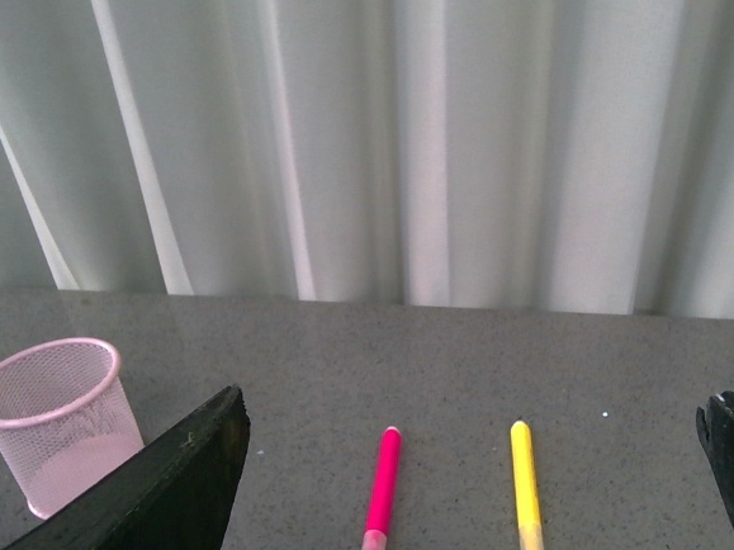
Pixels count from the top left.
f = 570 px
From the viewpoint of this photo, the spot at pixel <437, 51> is 20 inches away.
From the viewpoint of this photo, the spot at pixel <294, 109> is 22 inches away.
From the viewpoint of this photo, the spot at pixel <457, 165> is 22 inches away.
